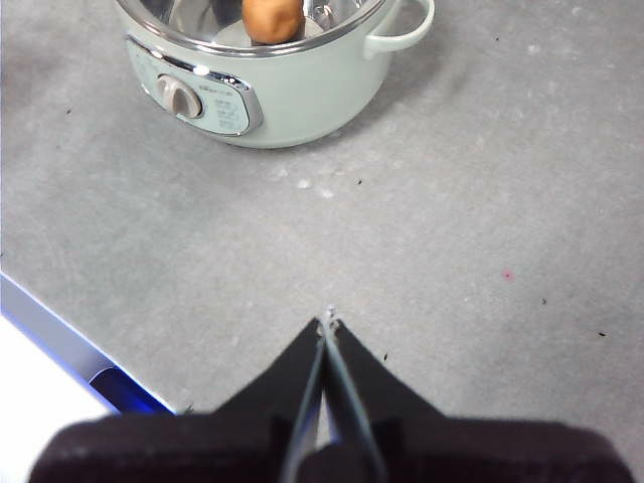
So how far away from us is the pot located at [293, 91] in this picture? A rough figure will do. Spell it out.
thirty-six centimetres

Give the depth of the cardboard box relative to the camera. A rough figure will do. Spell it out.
no cardboard box visible

I'd like the distance from the camera to the orange-brown potato. A rough figure will do. Spell it out.
thirty-nine centimetres

